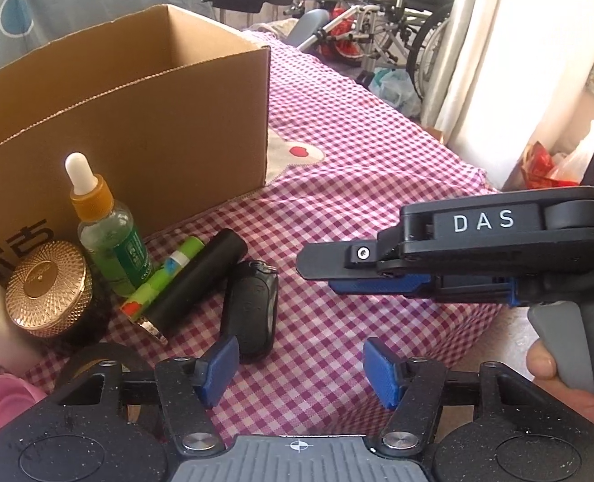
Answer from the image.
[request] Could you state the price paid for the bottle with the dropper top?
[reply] The price paid for the bottle cannot be determined from this photo.
[request] What's the 3D distance the black cylinder at x=198, y=280 to the gold-lidded jar at x=49, y=293 (inches)? Answer in a sentence.
[reply] The 3D distance between the black cylinder at x=198, y=280 and the gold-lidded jar at x=49, y=293 comes to 3.2 inches.
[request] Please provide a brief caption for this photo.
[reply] Grippers above a cluttered checked tablecloth
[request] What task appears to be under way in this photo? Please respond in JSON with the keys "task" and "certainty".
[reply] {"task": "handling small items beside an open box, possibly to pack or unpack them", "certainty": "moderate"}
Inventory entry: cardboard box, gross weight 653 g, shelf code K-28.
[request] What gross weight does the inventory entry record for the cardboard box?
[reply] 653 g
